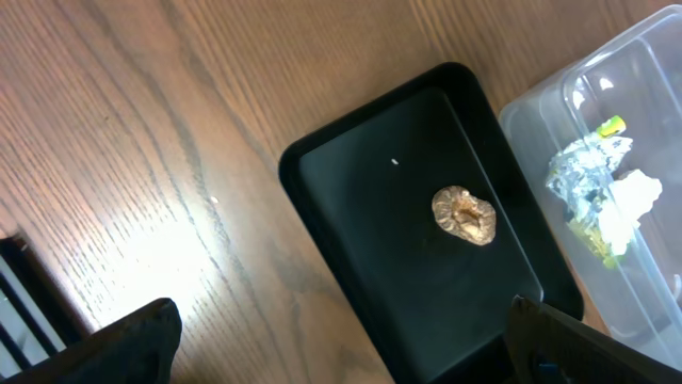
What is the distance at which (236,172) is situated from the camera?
30.1 cm

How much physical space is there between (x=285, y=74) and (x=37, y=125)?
0.664 ft

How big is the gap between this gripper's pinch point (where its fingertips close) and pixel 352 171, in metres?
0.226

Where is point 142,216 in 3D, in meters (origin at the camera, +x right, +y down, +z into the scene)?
(-0.169, 0.019, 0.289)

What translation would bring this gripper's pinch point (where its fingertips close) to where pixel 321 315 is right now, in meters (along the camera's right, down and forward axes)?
(-0.020, 0.078, 0.221)

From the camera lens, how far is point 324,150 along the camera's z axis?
0.310 m

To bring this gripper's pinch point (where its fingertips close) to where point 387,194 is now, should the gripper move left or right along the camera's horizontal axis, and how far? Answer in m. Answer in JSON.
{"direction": "right", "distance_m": 0.041}

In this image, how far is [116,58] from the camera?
283mm

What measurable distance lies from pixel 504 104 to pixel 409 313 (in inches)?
8.84

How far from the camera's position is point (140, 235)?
0.289m

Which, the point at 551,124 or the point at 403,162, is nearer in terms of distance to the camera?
the point at 551,124

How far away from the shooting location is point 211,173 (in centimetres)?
29.8

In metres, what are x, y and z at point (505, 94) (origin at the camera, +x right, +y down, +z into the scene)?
(0.161, -0.098, 0.342)

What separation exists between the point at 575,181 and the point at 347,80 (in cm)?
21.8

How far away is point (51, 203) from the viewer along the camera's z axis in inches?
10.92

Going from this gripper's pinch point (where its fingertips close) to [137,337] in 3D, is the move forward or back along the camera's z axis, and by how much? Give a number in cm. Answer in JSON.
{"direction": "back", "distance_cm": 1.9}

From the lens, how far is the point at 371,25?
1.045ft

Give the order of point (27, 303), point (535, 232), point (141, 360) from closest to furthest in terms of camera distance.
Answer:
point (141, 360) → point (27, 303) → point (535, 232)

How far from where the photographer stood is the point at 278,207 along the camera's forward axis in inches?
12.12

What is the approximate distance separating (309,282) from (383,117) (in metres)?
0.164

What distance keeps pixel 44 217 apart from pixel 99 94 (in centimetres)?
10.9

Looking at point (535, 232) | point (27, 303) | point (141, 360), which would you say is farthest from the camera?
point (535, 232)

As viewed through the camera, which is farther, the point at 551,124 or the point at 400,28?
the point at 400,28

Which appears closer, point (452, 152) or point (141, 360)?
point (141, 360)

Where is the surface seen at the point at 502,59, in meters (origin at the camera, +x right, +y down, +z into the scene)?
(0.157, -0.133, 0.342)

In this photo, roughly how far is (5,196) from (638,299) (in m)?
0.527

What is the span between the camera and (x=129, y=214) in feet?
0.943
